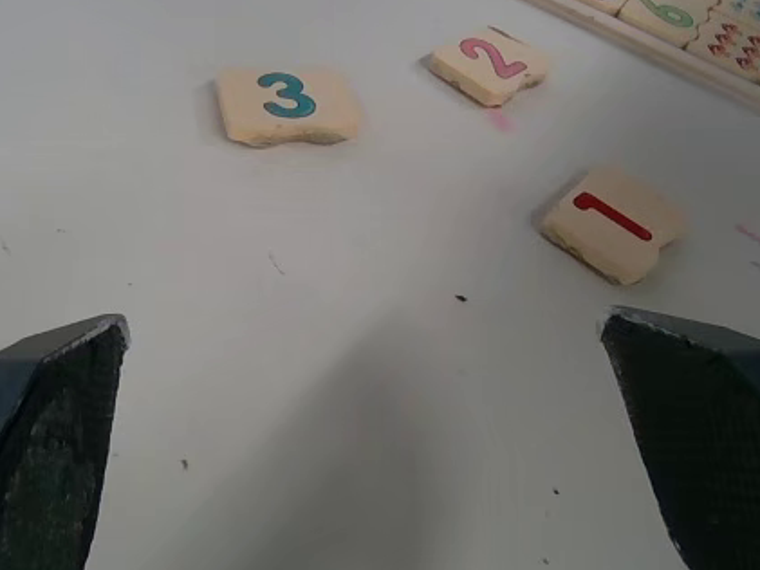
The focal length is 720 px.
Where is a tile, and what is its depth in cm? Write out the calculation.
Pixel: (614, 224)
Edge pixels: (571, 190), (658, 261)
Apparent span = sqrt((658 - 571)**2 + (261 - 190)**2) = 112 px
True span ~ 2.8 cm
Depth = focal length * true span / apparent span = 720 * 2.8 / 112 = 18.0 cm
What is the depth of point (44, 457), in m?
0.072
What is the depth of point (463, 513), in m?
0.128
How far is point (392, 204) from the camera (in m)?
0.177
